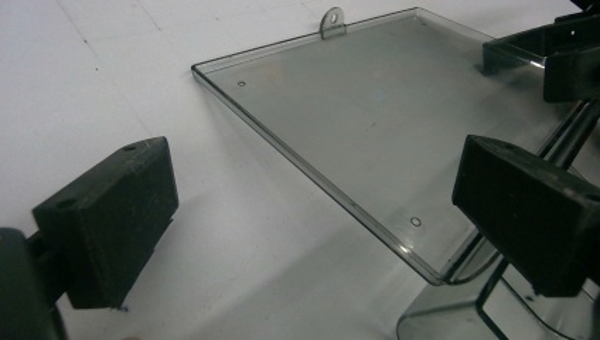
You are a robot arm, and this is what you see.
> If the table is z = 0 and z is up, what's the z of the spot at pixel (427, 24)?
Its height is 0.0 centimeters.
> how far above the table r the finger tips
The tips are 2.1 centimeters up.
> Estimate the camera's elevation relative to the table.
It's 10.5 centimeters up.
